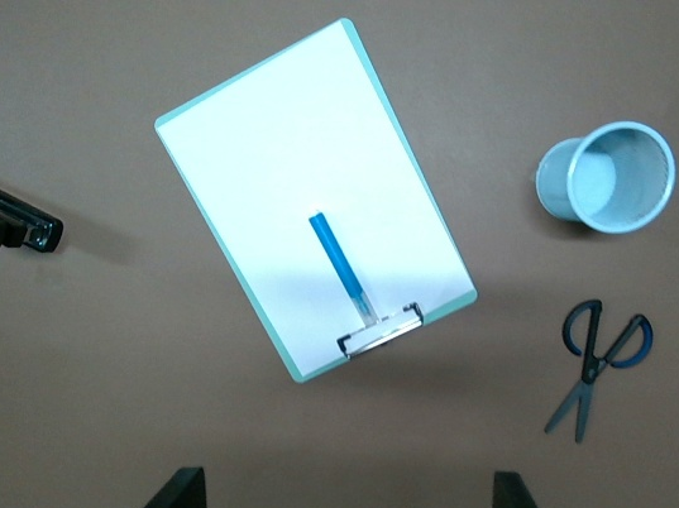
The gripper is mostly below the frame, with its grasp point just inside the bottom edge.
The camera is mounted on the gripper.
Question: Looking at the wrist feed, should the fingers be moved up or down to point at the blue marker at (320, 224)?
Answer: up

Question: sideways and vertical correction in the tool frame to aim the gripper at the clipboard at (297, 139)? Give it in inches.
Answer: 2.9in left / 7.4in up

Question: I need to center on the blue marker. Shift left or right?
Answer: left

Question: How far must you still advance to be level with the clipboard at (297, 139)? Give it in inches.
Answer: 13.9in

